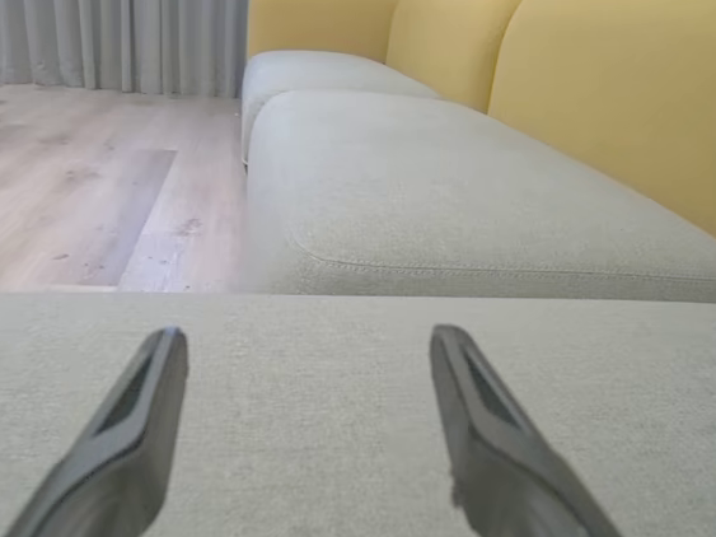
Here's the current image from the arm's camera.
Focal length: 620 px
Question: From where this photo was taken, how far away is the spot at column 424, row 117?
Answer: 1231mm.

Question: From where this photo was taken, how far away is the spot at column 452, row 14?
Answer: 1928mm.

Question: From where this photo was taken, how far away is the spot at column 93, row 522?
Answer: 66mm.

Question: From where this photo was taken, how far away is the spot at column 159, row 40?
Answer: 3385mm.

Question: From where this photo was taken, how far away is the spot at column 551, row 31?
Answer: 1346mm.

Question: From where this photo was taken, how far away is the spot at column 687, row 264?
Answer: 680mm.

